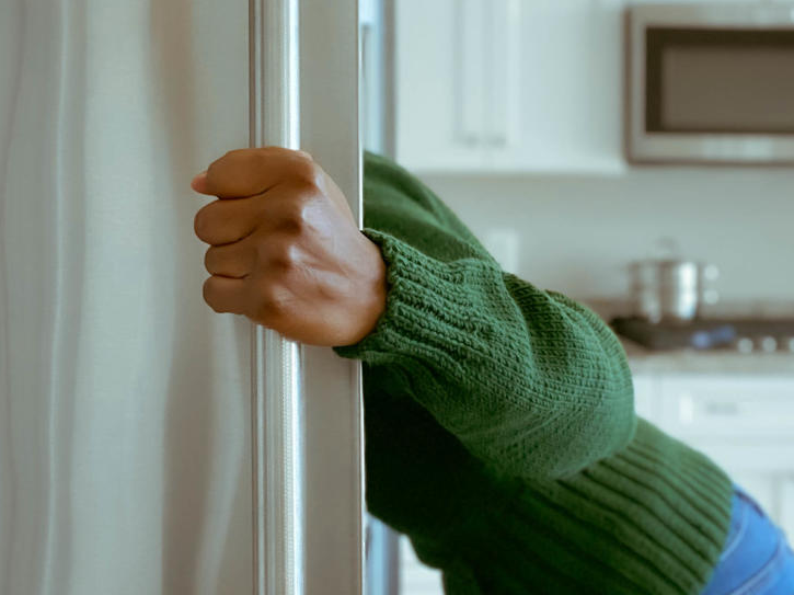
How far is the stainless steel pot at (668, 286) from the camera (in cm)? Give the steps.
Endpoints: (629, 290), (717, 290)
Real span: about 21.3 cm
Apparent span = 717 - 629 = 88 px
Focal length: about 1130 px
Distance = focal length * real span / apparent span = 1130 * 21.3 / 88 = 273.5 cm
